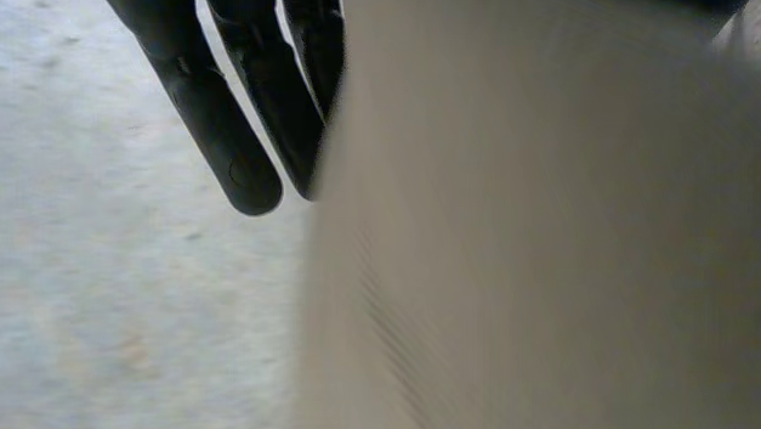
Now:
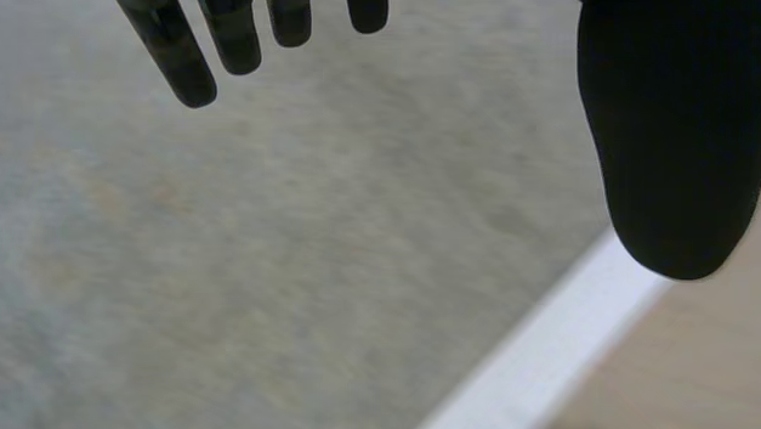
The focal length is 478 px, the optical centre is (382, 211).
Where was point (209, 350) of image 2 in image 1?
out of view
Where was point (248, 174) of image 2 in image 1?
[225, 345]
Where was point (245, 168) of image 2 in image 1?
[224, 338]
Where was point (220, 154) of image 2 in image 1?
[201, 321]
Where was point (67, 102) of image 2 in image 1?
[59, 249]
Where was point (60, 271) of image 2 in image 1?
out of view
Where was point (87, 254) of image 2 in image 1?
[32, 415]
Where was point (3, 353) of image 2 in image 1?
out of view
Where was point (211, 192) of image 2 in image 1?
[183, 360]
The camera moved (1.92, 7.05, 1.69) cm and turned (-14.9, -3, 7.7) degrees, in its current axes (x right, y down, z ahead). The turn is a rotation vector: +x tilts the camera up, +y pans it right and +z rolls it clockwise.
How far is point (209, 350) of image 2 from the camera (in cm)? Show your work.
In image 1: out of view, so can't triangulate
Estimated depth ~ 53.8 cm
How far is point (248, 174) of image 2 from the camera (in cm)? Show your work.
In image 1: (225, 345)
Lens distortion: small
With the camera's turn undone = (225, 345) rotated by (14.9, 3, -7.7) degrees = (268, 234)
Parallax in y = 234 - 174 = 60 px
Pixels from centre = 234 - 211 = 23 px
Depth = (focal length * move down - pixels from centre * move ahead) / parallax = (478 * 7.05 - 23 * 1.69) / 60 = (3369.9 - 38.87) / 60 = 3331.03 / 60 = 55.5 cm
